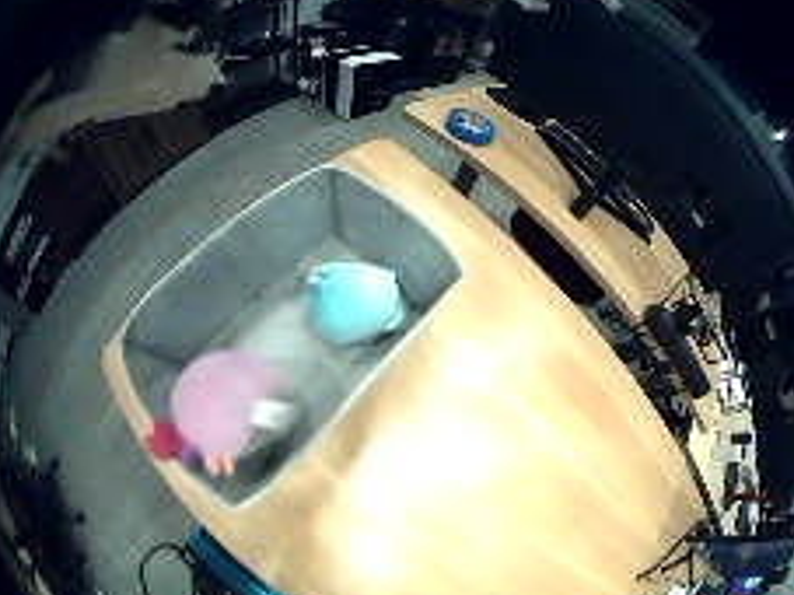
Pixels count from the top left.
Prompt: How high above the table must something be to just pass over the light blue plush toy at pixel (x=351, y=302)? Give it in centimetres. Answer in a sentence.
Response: It reaches 9.8 cm.

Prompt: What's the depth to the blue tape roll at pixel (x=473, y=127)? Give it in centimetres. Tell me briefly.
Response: Depth: 49.7 cm.

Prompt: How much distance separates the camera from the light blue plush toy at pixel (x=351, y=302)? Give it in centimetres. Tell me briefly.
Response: About 31.6 cm.

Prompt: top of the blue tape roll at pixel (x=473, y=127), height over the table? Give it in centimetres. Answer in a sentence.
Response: Its top is 9.8 cm up.

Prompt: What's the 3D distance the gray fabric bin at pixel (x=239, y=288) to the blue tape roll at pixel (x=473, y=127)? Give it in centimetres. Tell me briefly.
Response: Approximately 57.6 cm.

